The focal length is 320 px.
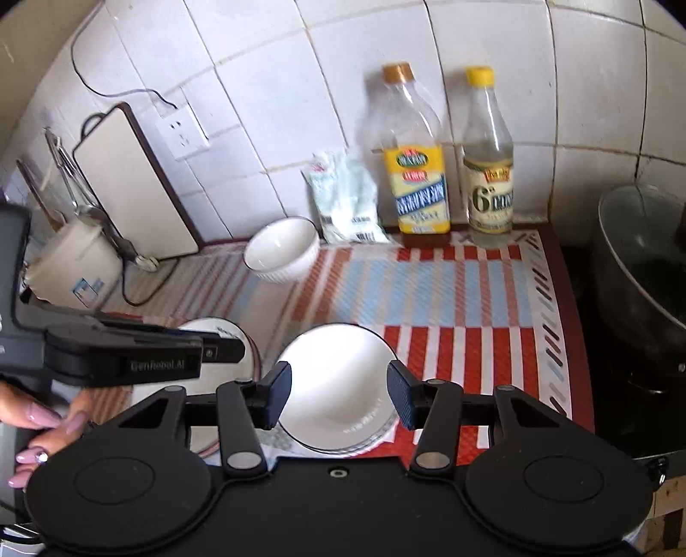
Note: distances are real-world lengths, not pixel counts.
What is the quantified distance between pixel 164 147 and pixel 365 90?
0.377m

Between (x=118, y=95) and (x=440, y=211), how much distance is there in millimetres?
593

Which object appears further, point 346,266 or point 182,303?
point 182,303

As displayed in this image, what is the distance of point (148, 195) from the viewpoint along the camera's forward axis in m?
0.541

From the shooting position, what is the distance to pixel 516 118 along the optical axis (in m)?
0.323

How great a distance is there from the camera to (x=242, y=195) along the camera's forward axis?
21.45 inches

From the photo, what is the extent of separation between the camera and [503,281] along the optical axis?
375mm

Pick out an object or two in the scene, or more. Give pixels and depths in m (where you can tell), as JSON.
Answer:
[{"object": "rice cooker", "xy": [73, 266], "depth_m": 0.558}, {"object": "ribbed bowl", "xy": [283, 248], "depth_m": 0.505}, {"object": "plate", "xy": [230, 375]}, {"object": "cutting board", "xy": [133, 188], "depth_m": 0.538}]

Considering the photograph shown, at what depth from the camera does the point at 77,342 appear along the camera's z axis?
0.313 ft

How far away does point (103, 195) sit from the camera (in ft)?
1.888

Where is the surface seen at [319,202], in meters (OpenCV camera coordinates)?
(-0.028, -0.138, 0.472)

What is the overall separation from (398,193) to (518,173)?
18.5 centimetres

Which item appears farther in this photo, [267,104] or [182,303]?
[182,303]

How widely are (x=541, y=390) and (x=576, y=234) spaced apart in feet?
0.987

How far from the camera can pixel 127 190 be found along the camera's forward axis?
0.546m

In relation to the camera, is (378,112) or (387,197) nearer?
(378,112)

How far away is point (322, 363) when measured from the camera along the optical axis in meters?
0.291

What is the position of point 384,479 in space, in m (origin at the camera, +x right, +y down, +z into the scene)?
(0.009, 0.035, 0.053)
